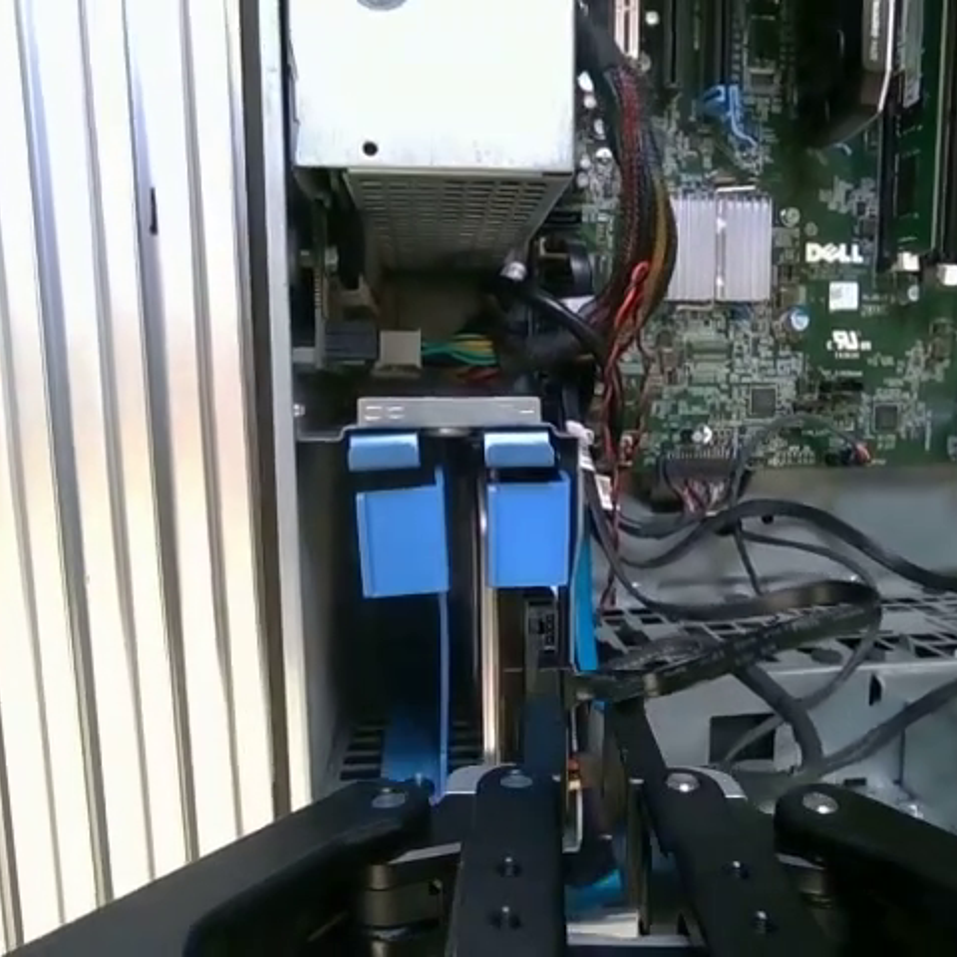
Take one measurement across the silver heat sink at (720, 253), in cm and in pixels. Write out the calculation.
Physical span ~ 4.7 cm
Opposite edges: (718, 302), (723, 187)
Span in pixels = sqrt((723 - 718)**2 + (302 - 187)**2) = 115 px
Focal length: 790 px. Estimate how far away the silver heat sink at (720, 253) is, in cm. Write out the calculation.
Distance from the camera = focal length * physical span / span in pixels = 790 * 4.7 / 115 = 32.3 cm
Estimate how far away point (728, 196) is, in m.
0.322
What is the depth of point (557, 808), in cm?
10.2
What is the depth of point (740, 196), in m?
0.324
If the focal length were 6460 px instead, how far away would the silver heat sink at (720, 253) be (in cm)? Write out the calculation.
Distance from the camera = focal length * physical span / span in pixels = 6460 * 4.7 / 115 = 264.0 cm
